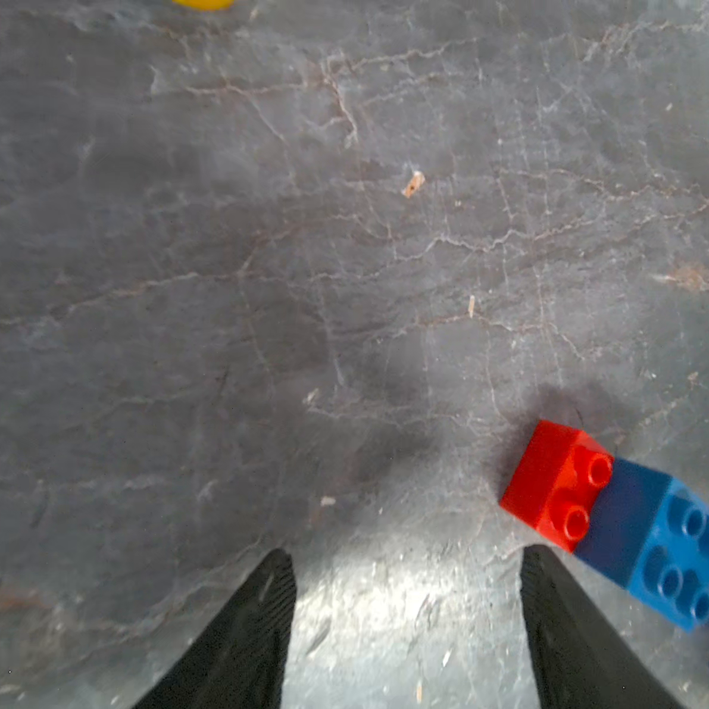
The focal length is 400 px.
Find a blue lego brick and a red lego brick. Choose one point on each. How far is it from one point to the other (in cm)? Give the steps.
Blue lego brick: at (656, 542), depth: about 10.8 cm
Red lego brick: at (561, 477), depth: about 12.0 cm
Difference in the image plane: about 2.4 cm
Depth difference = 12.0 - 10.8 = 1.2 cm
Straight-line distance = sqrt(difference in the image plane^2 + depth difference^2) = sqrt(2.4^2 + 1.2^2) = 2.7 cm
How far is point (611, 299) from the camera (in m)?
0.151
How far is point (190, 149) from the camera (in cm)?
9.9
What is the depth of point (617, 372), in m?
0.153
